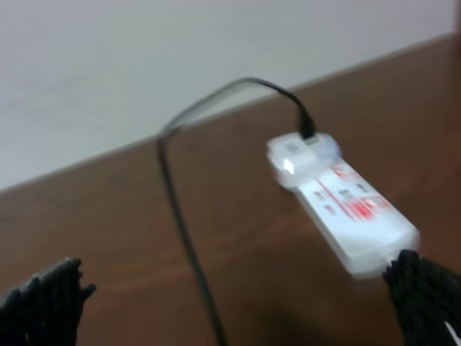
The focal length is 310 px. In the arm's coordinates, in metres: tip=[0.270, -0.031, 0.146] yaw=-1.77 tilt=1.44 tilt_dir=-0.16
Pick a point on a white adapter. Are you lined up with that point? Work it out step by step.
White adapter: at (368, 231)
Spot straight below the gripper: below the image
Error right in the image ≈ 0.083 m
Error up in the image ≈ 0.129 m
Image right, in the arm's axes = (cos(yaw), sin(yaw)) = (cos(-1.77), sin(-1.77)) = (-0.198, -0.980)
Image up, in the arm's axes = (-sin(yaw), cos(yaw)) = (0.980, -0.198)
Move = error right · image right + error up · image up = 0.083 · (-0.198, -0.980) + 0.129 · (0.980, -0.198) = (0.110, -0.107) m
New position = tip + move = (0.270, -0.031) + (0.110, -0.107) = (0.380, -0.138) m
Length of the move = √(0.110² + (-0.107)²) = 0.153 m
Lined up (within 0.02 m)? 0.153 ≥ 0.02, so no
